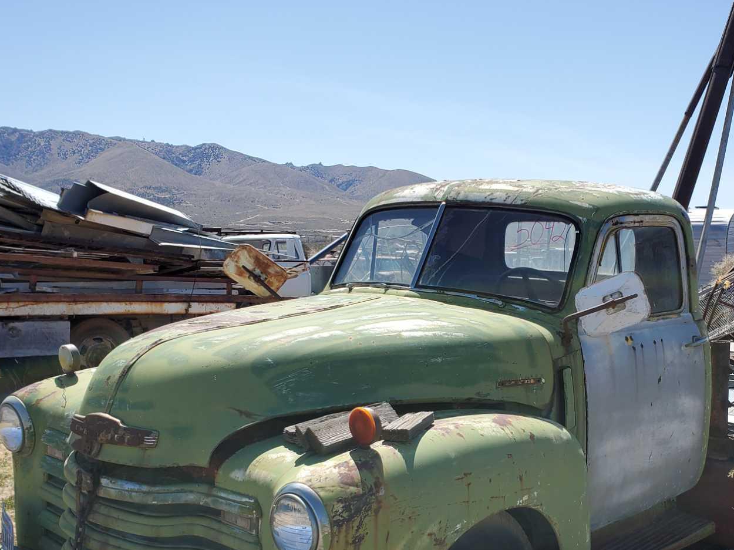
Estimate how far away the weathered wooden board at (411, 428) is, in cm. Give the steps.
Edges: (382, 439), (434, 413)
Physical size ≈ 19.3 cm
Apparent size = √((434 − 382)² + (439 − 413)²) = 58 px
Focal length ≈ 820 px
Distance from the camera = focal length × physical size ÷ apparent size = 820 × 19.3 ÷ 58 = 272.9 cm
